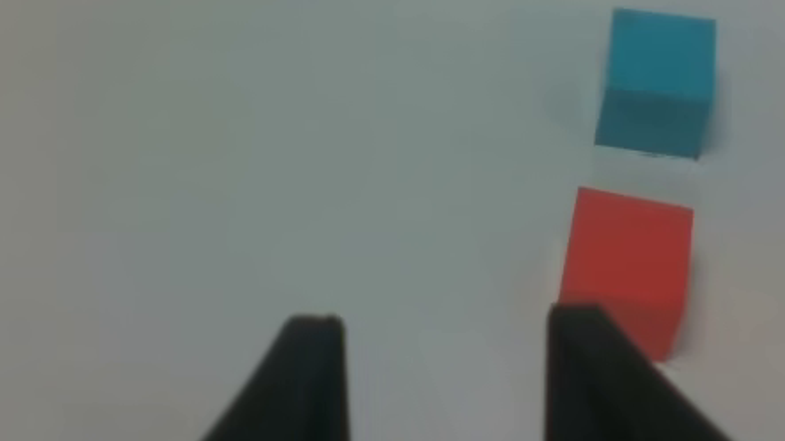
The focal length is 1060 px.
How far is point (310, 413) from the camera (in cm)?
9.3
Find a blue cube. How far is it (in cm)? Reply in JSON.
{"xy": [658, 78], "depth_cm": 40.3}
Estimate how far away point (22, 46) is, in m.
0.467
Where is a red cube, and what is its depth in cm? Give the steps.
Location: (628, 266)
Edges: (566, 265), (688, 287)
Apparent size = sqrt((688 - 566)^2 + (287 - 265)^2) = 124 px
Real size: about 3.9 cm
Distance from the camera = focal length * real size / apparent size = 1060 * 3.9 / 124 = 33.3 cm
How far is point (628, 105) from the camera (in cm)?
40.8
